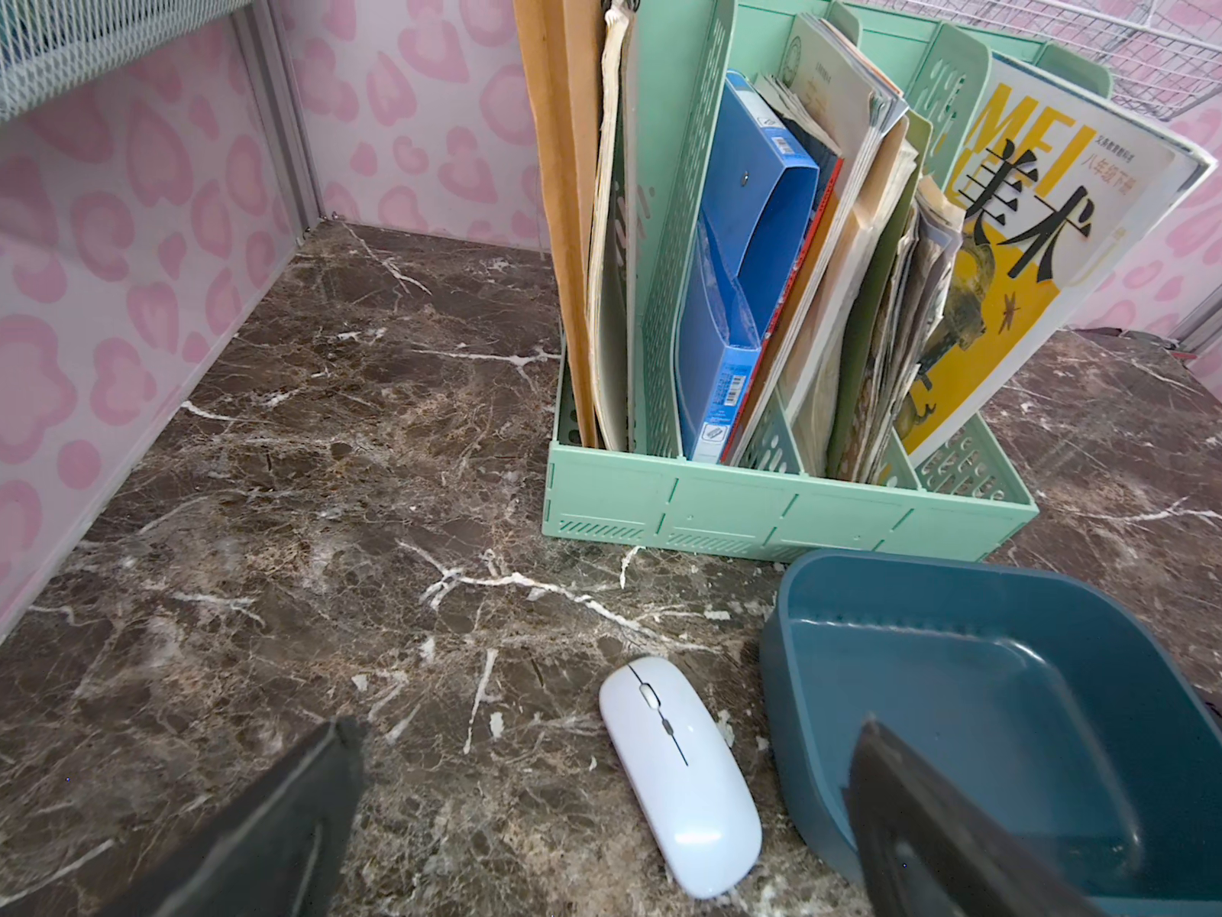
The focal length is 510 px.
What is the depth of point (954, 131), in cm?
35.1
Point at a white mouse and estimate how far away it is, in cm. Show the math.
Pixel: (670, 743)
Endpoints: (637, 795), (730, 752)
Span in pixels = √((730 - 637)² + (795 - 752)²) = 102 px
Physical span ≈ 5.5 cm
Depth = focal length · physical span / span in pixels = 510 · 5.5 / 102 = 27.5 cm
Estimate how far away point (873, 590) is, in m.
0.34
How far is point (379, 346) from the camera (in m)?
0.48
